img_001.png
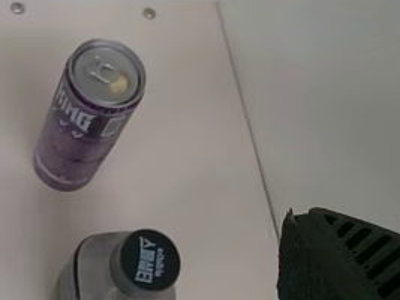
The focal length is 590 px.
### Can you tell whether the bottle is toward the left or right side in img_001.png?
left

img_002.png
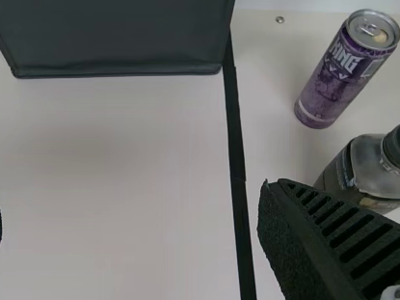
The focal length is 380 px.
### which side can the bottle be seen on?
right

